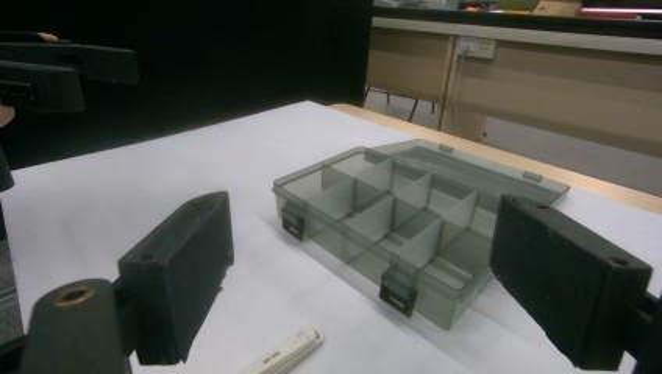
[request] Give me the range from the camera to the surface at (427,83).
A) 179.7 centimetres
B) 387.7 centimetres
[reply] A) 179.7 centimetres
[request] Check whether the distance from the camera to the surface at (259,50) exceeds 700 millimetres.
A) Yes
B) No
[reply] A) Yes
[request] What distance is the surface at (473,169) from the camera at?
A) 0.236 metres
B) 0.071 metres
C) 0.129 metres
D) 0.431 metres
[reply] D) 0.431 metres
